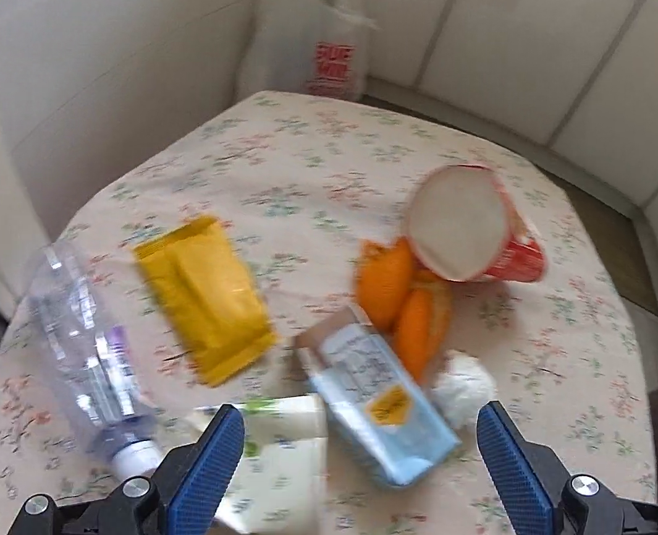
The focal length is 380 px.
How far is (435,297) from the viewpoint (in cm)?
29.5

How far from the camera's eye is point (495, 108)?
88.3cm

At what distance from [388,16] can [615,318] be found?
813mm

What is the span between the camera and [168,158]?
37.9cm

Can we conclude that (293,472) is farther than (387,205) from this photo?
No

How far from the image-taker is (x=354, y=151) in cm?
41.1

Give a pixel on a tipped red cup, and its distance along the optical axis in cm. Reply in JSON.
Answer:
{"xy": [476, 232], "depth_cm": 26.9}

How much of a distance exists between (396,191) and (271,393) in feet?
0.781

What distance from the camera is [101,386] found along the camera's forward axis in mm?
189

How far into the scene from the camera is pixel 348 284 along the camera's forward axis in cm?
30.4

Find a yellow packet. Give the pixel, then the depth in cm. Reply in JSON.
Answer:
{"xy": [204, 300], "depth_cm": 25.5}

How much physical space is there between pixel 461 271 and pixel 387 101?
82.9 centimetres

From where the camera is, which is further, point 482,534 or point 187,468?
point 482,534

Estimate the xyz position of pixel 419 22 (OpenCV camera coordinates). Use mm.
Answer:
(200, -598, 763)

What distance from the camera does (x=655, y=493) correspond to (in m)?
0.222

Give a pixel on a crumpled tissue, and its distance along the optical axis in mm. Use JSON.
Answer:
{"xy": [463, 389], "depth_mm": 233}

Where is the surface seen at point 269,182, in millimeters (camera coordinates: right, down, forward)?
(-58, -83, 359)

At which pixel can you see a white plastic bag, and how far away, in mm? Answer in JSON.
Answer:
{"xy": [312, 21], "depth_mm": 655}

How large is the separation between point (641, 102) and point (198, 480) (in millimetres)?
1146

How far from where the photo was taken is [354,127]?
44.3cm

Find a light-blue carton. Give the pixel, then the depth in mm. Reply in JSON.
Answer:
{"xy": [374, 404], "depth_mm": 224}

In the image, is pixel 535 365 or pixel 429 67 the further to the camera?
pixel 429 67

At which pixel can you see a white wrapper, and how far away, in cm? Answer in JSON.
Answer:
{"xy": [278, 472], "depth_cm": 18.1}
